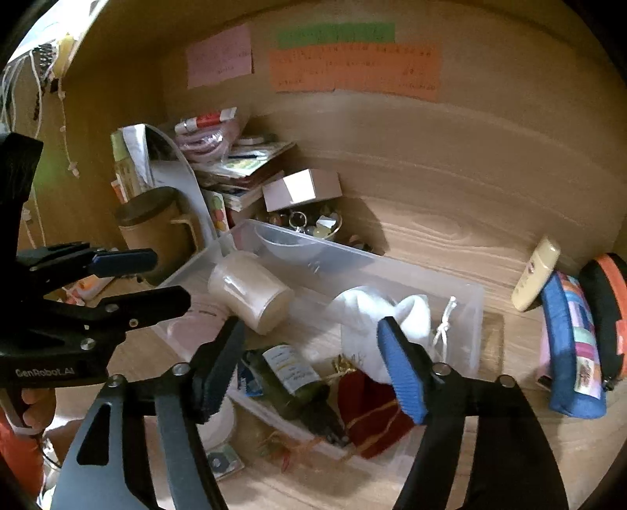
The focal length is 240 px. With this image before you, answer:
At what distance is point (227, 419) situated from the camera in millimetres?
151

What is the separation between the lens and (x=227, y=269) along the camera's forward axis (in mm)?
218

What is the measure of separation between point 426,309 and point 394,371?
0.076 metres

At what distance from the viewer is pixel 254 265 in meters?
0.229

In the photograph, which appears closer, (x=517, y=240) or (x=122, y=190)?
(x=517, y=240)

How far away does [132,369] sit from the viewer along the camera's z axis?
0.196m

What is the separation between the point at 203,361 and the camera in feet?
0.251

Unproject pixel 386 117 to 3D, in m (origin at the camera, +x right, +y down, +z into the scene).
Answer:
(0.086, -0.161, 0.229)

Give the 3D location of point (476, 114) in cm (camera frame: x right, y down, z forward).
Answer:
(17.5, -15.4, 17.5)

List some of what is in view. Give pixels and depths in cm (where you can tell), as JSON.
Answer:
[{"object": "lotion tube", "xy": [537, 279]}, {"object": "red pouch", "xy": [372, 412], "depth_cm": 13.8}, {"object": "green bottle", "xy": [294, 381], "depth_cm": 14.7}, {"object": "clear plastic bin", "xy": [466, 298]}, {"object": "brown lidded jar", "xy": [157, 228], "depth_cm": 24.5}, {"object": "cream cup", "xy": [251, 290], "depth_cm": 20.9}]

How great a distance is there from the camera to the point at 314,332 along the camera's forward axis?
23.7 cm

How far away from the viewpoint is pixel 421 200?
268 millimetres

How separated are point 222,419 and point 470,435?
8.18 inches

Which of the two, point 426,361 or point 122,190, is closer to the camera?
point 426,361

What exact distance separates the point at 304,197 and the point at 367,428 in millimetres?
225

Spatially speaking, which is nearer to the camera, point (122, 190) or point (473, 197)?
point (473, 197)

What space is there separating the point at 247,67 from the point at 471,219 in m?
0.358

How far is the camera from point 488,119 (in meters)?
0.171
